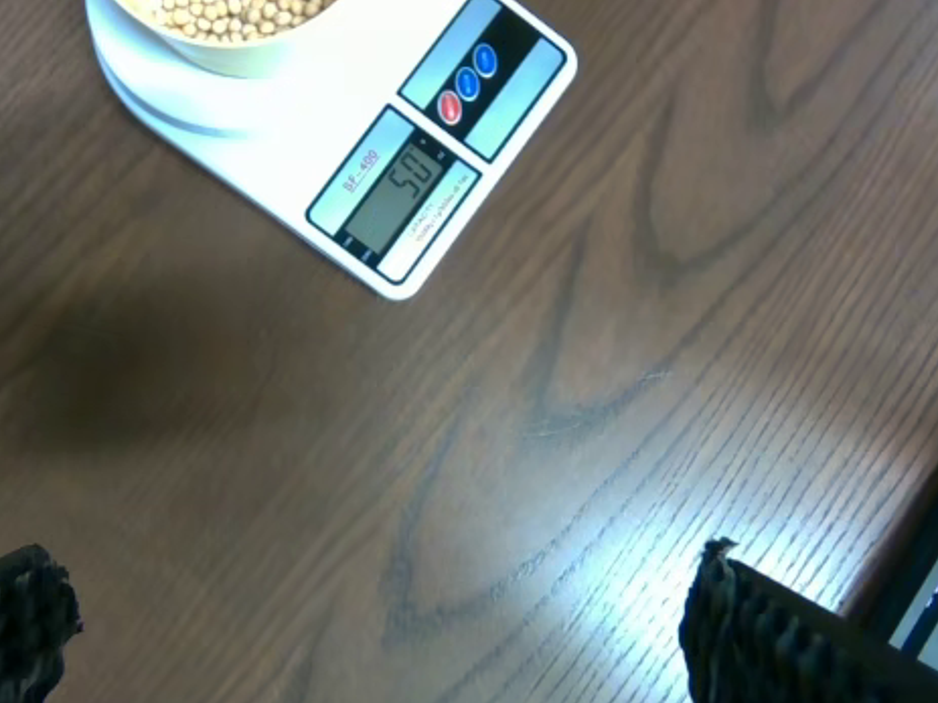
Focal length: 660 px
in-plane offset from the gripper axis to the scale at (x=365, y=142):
left 0.3 inches, then up 1.2 inches
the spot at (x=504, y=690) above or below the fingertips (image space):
below
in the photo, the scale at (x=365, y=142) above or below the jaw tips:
above
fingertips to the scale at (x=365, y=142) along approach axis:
9.8 inches
